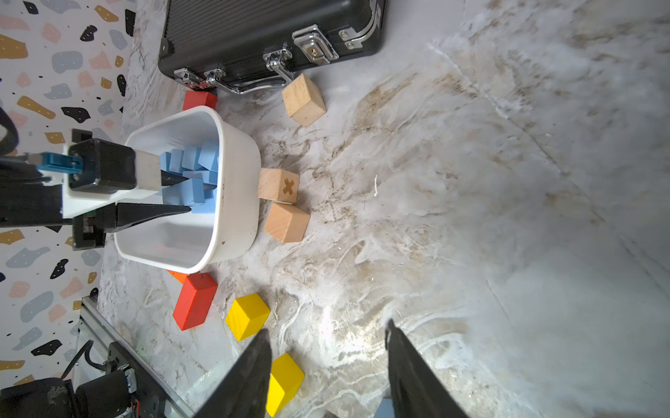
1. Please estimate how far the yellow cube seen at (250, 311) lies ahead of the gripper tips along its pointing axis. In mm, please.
~112 millimetres
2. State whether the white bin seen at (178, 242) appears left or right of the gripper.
Left
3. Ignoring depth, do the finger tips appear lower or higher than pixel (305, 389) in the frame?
Higher
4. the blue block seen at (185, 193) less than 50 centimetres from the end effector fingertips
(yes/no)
Yes
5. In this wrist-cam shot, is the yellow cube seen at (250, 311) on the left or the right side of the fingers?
Left
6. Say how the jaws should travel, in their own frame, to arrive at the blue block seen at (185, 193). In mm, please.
Left by 177 millimetres, down by 25 millimetres, forward by 196 millimetres
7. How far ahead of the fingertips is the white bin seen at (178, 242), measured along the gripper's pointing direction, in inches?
~9.2 inches
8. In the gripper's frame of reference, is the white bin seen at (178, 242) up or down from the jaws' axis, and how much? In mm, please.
Down by 118 millimetres
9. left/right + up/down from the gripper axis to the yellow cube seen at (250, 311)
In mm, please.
Left by 85 millimetres, down by 113 millimetres
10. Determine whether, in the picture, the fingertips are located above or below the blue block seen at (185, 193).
Below
